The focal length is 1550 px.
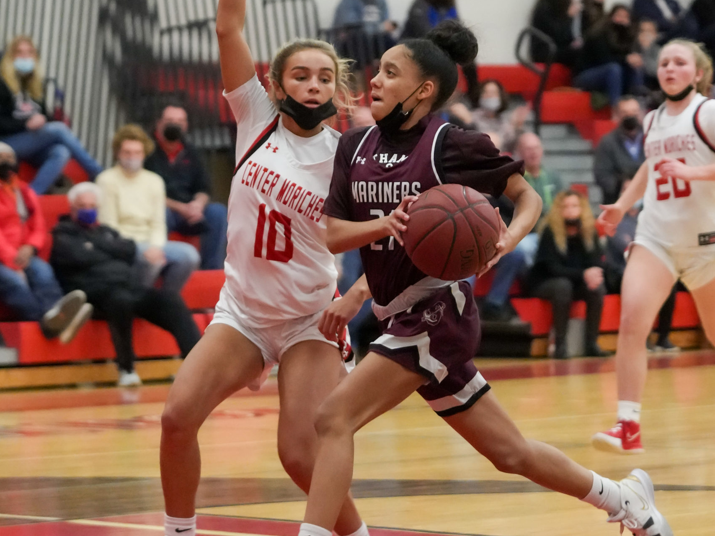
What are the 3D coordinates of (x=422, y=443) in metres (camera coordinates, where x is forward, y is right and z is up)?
(8.67, 0.37, -0.98)

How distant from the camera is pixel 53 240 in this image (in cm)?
1282

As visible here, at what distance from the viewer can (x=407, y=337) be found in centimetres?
446

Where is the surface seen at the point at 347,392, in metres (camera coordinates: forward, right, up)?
(4.40, -0.03, -0.35)

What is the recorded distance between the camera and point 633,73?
64.4 ft

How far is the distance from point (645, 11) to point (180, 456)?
17271 millimetres

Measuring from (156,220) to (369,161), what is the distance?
8.77 metres

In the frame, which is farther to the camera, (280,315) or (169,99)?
(169,99)

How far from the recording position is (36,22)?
657 inches

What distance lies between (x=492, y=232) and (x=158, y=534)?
7.08 feet

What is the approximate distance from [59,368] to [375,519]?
7.14m

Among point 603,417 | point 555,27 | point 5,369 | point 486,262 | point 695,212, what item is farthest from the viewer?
point 555,27

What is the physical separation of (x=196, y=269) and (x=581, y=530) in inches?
324

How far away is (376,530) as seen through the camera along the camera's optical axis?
19.2 feet

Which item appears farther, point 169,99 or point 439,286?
point 169,99

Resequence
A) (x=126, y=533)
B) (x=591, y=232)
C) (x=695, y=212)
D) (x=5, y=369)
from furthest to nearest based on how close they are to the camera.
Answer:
1. (x=591, y=232)
2. (x=5, y=369)
3. (x=695, y=212)
4. (x=126, y=533)

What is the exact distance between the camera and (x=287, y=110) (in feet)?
16.0

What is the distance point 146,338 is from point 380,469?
5764 millimetres

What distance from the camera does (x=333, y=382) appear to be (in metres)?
4.78

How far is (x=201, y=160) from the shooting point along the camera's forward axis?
1429 centimetres

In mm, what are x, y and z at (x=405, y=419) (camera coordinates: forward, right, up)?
(10069, 310, -986)

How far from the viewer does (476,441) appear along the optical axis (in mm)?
4671

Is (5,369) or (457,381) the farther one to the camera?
(5,369)
